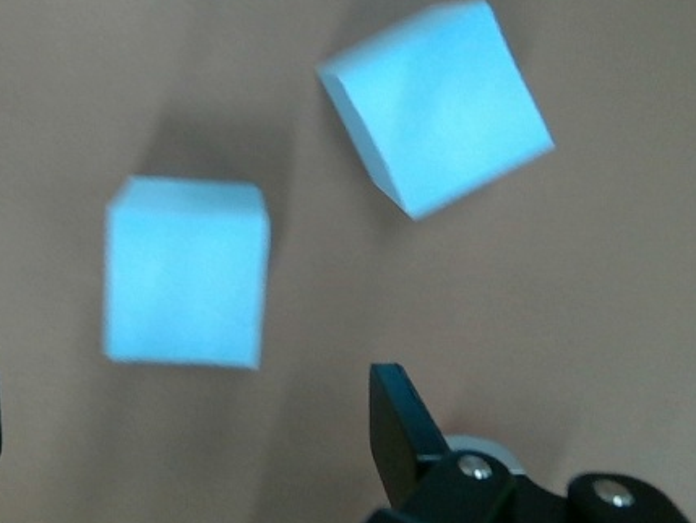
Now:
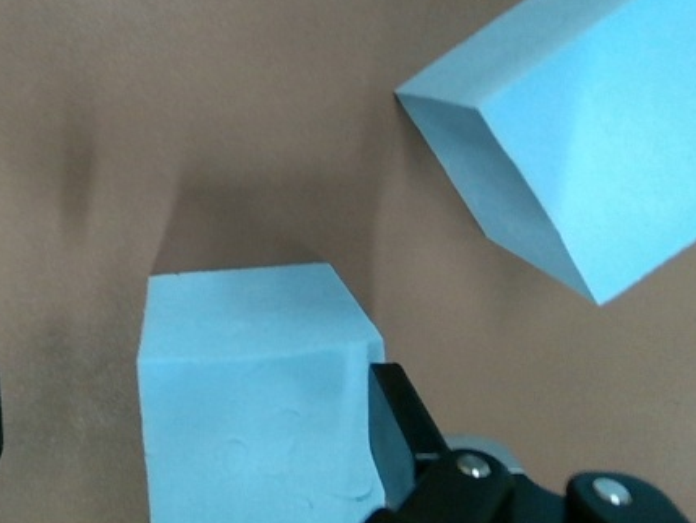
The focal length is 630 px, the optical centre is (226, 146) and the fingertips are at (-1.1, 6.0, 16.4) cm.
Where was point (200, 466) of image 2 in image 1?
[145, 289]
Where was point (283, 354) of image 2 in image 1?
[206, 222]
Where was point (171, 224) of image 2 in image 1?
[151, 144]
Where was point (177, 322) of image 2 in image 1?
[141, 197]
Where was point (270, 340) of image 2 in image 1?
[198, 213]
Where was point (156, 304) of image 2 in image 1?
[130, 188]
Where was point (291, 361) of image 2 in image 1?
[211, 227]
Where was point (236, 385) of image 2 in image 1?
[172, 236]
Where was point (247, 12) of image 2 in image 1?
[220, 3]
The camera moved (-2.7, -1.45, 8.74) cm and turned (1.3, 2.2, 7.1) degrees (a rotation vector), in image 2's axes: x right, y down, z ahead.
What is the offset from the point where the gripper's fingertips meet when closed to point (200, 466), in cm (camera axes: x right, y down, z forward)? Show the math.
Match in image 1: (145, 289)
Lens distortion: small
Corrected for the turn = (145, 289) rotated by (-1.3, -2.2, -7.1) degrees = (139, 315)
Disparity in y = 315 - 466 = -151 px
Pixels from centre = 315 - 146 = 169 px
Depth = (focal length * move down - pixels from centre * move ahead) / disparity = (630 * (-1.45) - 169 * 8.74) / (-151) = (-913.5 - 1477.06) / (-151) = -2390.56 / (-151) = 15.8 cm
Right of the camera = (x - centre x) * depth / focal length = (200 - 226) * 15.8 / 630 = -0.7 cm
Down from the camera = (y - centre y) * depth / focal length = (466 - 146) * 15.8 / 630 = 8.0 cm
Offset = (right, down, depth) - fingertips = (-0.7, 8.0, 15.8) - (-1.1, 6.0, 16.4) = (0.4, 2.0, -0.6) cm
Between the fingers? no
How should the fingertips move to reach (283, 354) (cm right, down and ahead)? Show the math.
Match in image 1: (206, 222)
Lens distortion: small
Corrected for the turn = (206, 222) rotated by (-1.3, -2.2, -7.1) degrees = (192, 240)
Disparity in y = 240 - 354 = -114 px
Pixels from centre = 240 - 146 = 94 px
Depth = (focal length * move down - pixels from centre * move ahead) / disparity = (630 * (-1.45) - 94 * 8.74) / (-114) = (-913.5 - 821.56) / (-114) = -1735.06 / (-114) = 15.2 cm
Right of the camera = (x - centre x) * depth / focal length = (283 - 226) * 15.2 / 630 = 1.4 cm
Down from the camera = (y - centre y) * depth / focal length = (354 - 146) * 15.2 / 630 = 5.0 cm
Offset = (right, down, depth) - fingertips = (1.4, 5.0, 15.2) - (-1.1, 6.0, 16.4) = (2.5, -1.0, -1.2) cm
Between the fingers? maybe
